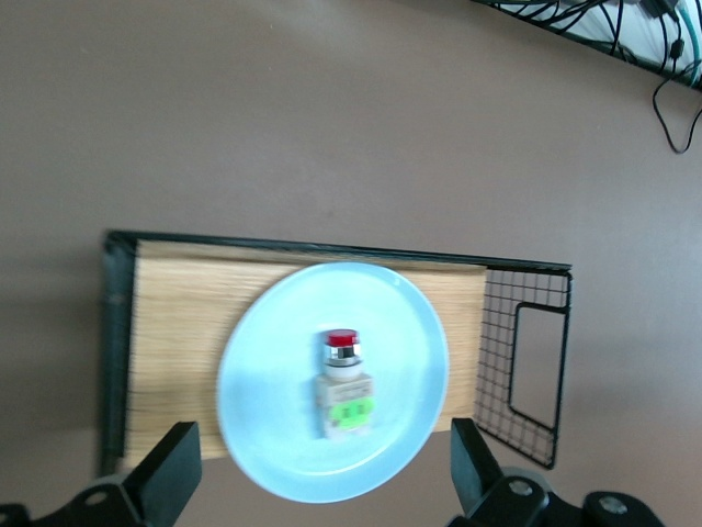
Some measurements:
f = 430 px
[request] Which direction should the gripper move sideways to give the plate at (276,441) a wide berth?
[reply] Right.
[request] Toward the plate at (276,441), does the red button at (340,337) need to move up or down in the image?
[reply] Down.
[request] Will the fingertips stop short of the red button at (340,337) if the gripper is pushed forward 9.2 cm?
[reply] Yes.
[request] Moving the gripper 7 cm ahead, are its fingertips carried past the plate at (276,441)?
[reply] No.
